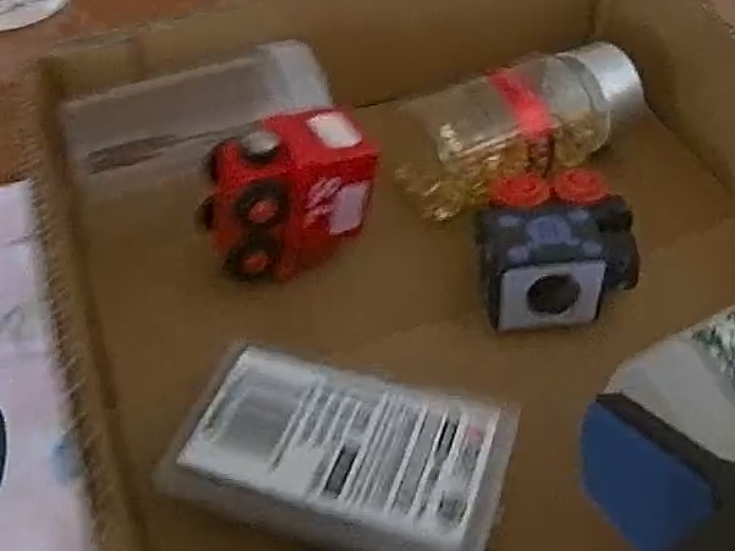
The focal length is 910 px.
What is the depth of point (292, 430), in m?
0.24
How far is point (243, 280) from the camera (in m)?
0.30
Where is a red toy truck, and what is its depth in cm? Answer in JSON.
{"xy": [292, 185], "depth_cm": 27.9}
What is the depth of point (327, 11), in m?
0.34
